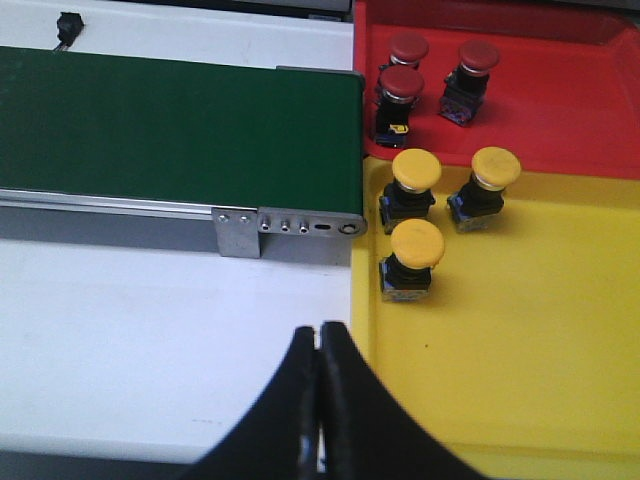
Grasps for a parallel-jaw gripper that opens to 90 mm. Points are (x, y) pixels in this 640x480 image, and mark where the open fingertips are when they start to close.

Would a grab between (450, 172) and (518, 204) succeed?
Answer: Yes

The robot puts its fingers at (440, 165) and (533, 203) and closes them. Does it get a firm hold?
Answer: Yes

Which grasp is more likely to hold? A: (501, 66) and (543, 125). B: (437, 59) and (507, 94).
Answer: B

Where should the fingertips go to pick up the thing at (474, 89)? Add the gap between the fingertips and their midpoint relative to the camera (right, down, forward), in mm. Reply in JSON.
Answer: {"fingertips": [[440, 69], [499, 87]], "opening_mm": 59, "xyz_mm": [146, -144, 475]}

